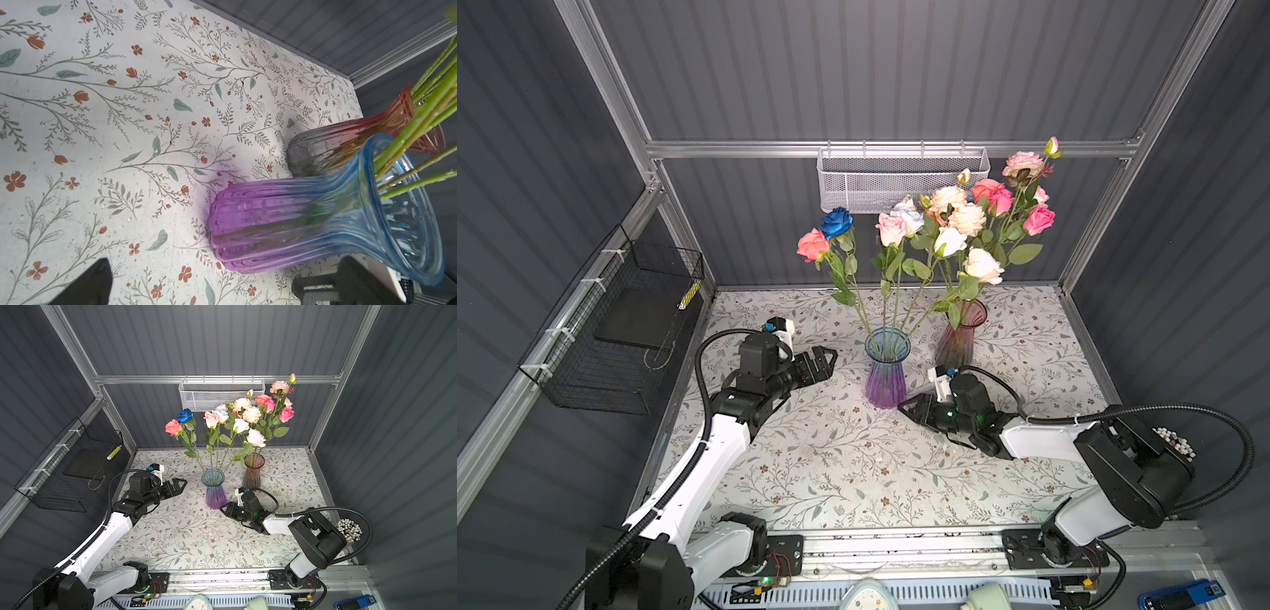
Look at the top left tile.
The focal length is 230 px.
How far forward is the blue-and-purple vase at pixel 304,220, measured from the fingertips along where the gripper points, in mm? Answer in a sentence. Along the tool axis, the blue-and-purple vase at pixel 304,220 sits beyond the tool tip by 91 mm.
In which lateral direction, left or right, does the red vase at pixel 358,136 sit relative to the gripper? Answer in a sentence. Relative to the end effector, the red vase at pixel 358,136 falls on the right.
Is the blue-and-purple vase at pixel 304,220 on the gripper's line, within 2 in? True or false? False.
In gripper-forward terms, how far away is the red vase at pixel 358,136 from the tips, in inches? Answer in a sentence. Along the tool axis, the red vase at pixel 358,136 sits beyond the tool tip by 10.2 in.
